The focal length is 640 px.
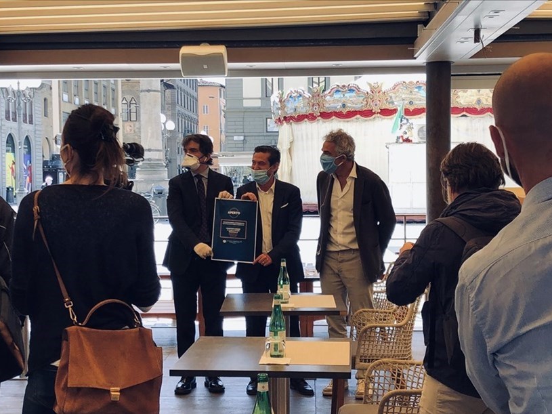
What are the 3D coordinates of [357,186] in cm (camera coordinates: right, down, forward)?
(56, -14, 441)

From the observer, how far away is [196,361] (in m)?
2.49

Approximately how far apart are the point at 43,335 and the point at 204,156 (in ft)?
8.65

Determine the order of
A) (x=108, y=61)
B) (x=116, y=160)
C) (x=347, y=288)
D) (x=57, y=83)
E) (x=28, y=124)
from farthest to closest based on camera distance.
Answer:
(x=28, y=124) → (x=57, y=83) → (x=108, y=61) → (x=347, y=288) → (x=116, y=160)

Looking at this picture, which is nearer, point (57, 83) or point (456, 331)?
point (456, 331)

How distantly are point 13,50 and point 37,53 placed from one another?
23 centimetres

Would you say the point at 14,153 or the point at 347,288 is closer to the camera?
the point at 347,288

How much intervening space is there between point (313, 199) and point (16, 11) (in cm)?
533

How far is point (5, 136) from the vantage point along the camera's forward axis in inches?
502

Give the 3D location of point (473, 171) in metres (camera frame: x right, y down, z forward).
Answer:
(0.69, -0.13, 2.23)

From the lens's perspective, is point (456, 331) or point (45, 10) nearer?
point (456, 331)

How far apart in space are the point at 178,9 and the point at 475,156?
334 cm

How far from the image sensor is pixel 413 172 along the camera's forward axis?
36.0 feet

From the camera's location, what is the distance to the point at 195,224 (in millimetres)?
4496

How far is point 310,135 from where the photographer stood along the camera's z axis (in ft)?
33.1

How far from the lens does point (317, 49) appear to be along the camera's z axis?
553cm

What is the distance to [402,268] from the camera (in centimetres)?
230

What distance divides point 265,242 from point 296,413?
1160 millimetres

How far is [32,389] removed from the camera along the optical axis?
2.01 metres

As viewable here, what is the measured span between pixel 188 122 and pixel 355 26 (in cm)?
299

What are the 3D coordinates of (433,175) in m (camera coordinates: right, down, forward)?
(1.36, -0.27, 5.52)

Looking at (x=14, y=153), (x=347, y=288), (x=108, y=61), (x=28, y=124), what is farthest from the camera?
(x=28, y=124)

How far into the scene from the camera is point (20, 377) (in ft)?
16.4
